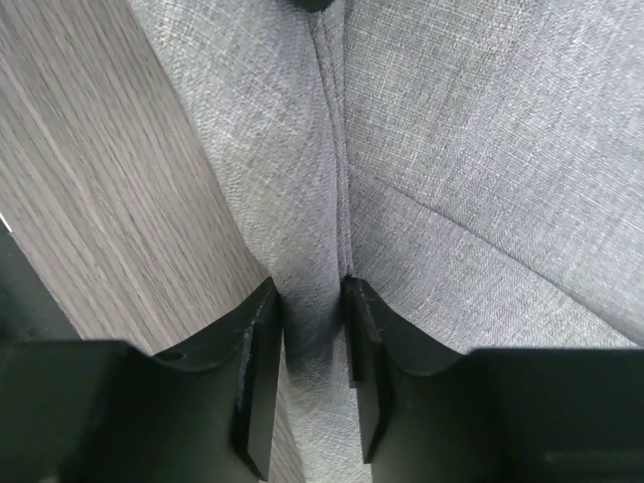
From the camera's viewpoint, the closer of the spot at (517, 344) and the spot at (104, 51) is the spot at (104, 51).
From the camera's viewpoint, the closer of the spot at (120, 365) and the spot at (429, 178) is the spot at (120, 365).
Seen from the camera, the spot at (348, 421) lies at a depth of 158 mm.
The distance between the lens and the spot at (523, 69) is 138 mm.
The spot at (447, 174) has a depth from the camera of 145 mm.
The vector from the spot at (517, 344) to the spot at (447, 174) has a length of 83 mm.
